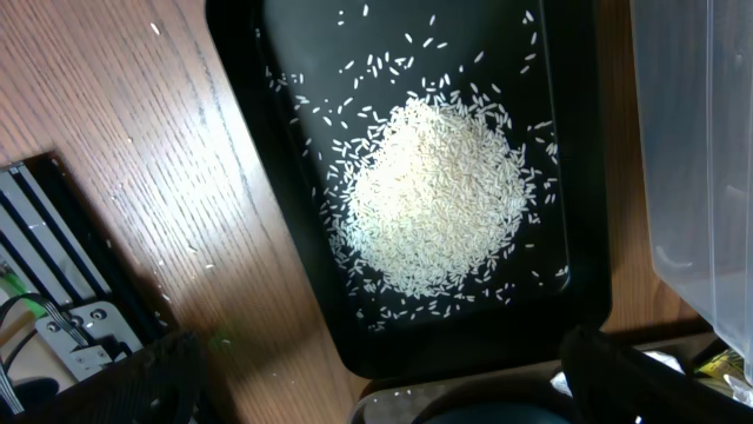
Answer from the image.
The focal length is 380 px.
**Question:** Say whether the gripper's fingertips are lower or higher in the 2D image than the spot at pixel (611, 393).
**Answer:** higher

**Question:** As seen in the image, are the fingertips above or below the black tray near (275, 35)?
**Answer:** below

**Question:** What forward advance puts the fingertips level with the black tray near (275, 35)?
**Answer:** 17.8 centimeters

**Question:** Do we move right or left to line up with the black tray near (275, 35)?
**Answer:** left

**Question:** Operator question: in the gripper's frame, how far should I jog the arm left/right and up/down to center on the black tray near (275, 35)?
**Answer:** 6.1 centimeters left, then 6.7 centimeters up

